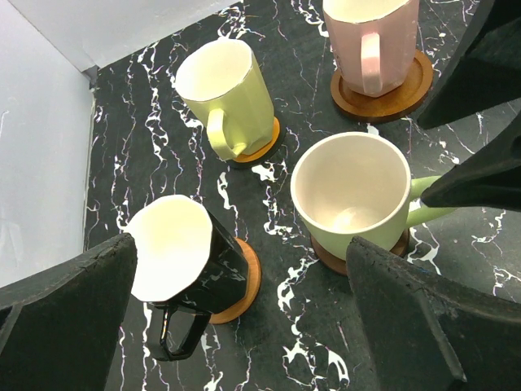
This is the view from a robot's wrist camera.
Camera-to-coaster at (383,109) range in cm?
Answer: The camera is separated from the coaster at (383,109) by 37.6 cm.
Measure the sideways offset of the pink cup at (370,24) from the jaws. I need it in cm.
Answer: Taken left-right from the claw, the pink cup at (370,24) is located 10.7 cm to the right.
How far in front of the tool tip does the pink cup at (370,24) sit along the tool axis, ignoring sideways offset in cm?
Answer: The along-axis distance from the fingertips to the pink cup at (370,24) works out to 21.9 cm.
Could you estimate how far the yellow-green cup at (222,91) is from the fingertips of the gripper in cm?
Answer: Straight-line range from the fingertips to the yellow-green cup at (222,91): 22.6 cm.
how far left or right do the fingers have to go to be in line with the coaster at (383,109)
I need it in cm.
Answer: The horizontal offset in the image from the tool tip to the coaster at (383,109) is 14.9 cm to the right.
